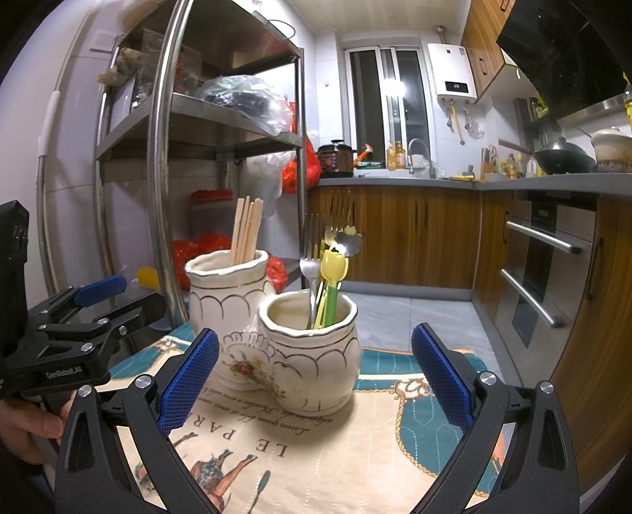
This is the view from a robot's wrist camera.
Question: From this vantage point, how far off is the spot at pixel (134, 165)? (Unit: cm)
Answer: Depth: 53.3 cm.

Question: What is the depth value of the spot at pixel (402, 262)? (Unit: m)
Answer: Estimated at 1.524 m.

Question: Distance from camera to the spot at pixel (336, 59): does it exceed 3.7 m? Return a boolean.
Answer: false

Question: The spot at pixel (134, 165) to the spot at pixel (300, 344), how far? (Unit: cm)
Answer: Best guess: 73.4 cm.

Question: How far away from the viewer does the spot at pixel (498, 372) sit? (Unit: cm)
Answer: I'd say 74.8 cm.

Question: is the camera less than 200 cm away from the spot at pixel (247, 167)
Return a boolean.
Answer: true

